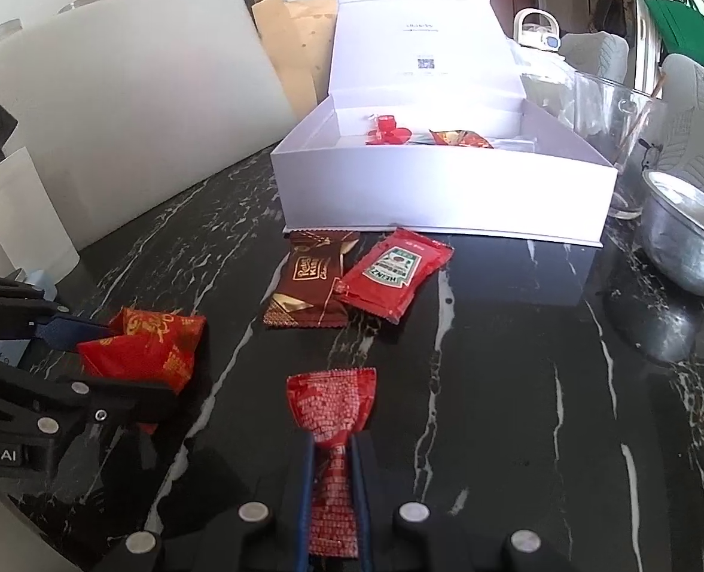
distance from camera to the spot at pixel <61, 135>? ~24.0cm
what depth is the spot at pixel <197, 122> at ~35.1cm
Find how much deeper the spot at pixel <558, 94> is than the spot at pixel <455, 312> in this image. ~18.1cm
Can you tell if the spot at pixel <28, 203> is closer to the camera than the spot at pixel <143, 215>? Yep
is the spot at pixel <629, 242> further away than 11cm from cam Yep
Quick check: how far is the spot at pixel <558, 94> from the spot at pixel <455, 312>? ~37.6cm
